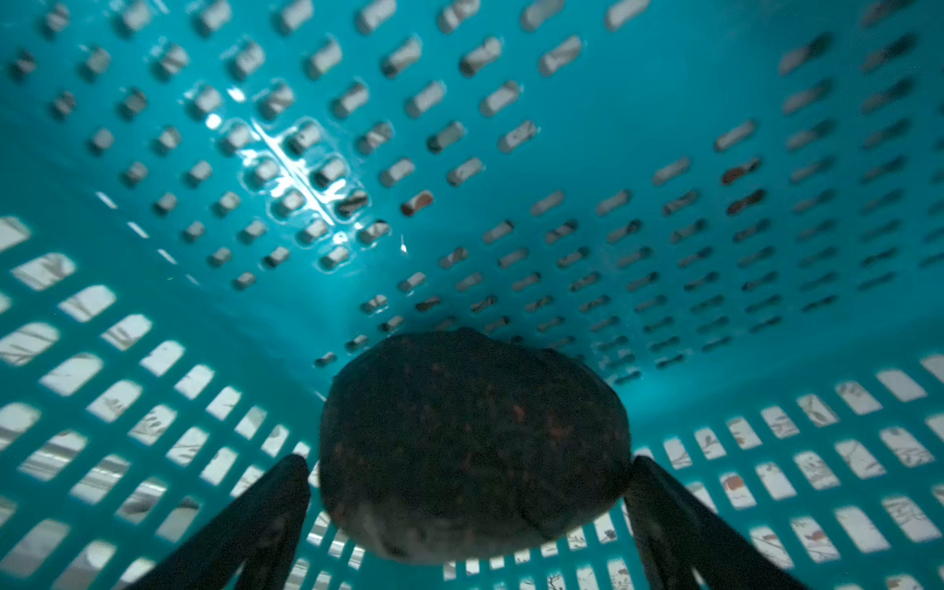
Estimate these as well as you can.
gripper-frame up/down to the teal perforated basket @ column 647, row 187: 7.1 centimeters up
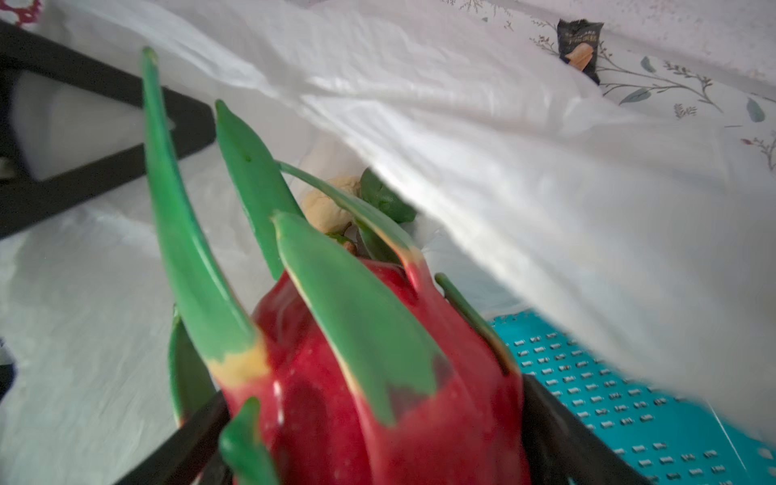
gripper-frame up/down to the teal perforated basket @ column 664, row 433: 14.4 centimeters down
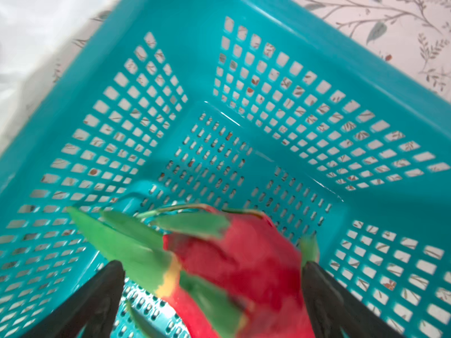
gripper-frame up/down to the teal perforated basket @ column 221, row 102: 5.6 centimeters up
